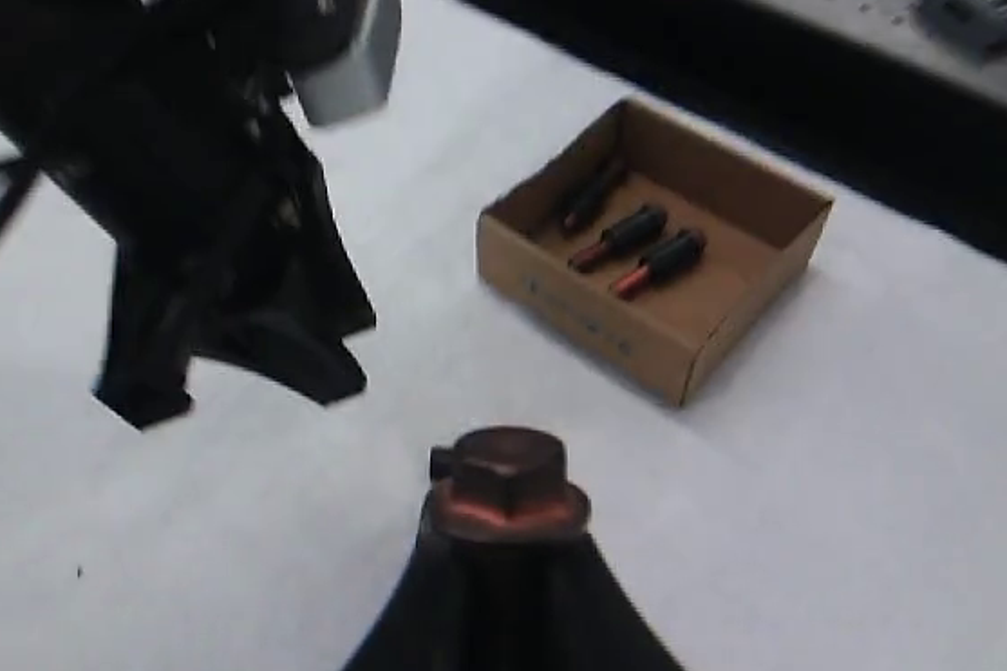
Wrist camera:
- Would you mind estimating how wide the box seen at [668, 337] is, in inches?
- 5.8 in
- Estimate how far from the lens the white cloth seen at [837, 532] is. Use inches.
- 16.8 in
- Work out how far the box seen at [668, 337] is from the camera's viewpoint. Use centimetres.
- 43.4 cm
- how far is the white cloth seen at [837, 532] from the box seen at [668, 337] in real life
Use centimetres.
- 12.4 cm
